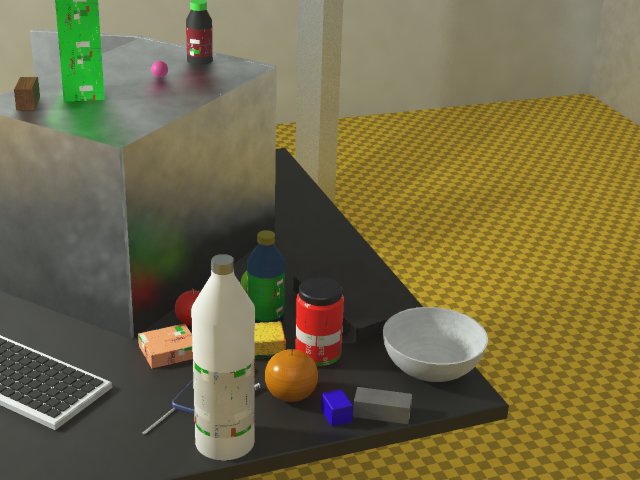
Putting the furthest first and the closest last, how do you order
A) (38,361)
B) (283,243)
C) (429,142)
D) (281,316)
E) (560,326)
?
1. (429,142)
2. (560,326)
3. (283,243)
4. (281,316)
5. (38,361)

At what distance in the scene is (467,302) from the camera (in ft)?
11.833

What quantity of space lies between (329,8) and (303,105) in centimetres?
43.8

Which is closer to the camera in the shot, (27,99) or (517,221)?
(27,99)

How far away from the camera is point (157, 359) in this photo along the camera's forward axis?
177.9cm

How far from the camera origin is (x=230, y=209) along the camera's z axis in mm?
2036

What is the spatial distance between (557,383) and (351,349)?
1528 mm

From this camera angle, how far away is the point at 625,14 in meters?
5.048

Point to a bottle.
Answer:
[223, 365]

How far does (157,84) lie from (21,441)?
686 millimetres

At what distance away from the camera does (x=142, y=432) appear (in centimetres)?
163.6

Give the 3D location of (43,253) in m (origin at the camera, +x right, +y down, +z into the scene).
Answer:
(-0.479, 0.023, 1.882)

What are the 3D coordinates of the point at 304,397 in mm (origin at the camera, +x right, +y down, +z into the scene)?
(-24, 246, 1695)

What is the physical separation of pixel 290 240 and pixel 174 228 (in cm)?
36.4

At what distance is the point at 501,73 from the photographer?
5.207 m

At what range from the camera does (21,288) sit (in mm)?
1950

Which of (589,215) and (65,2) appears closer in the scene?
(65,2)

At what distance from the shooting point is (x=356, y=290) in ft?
6.448
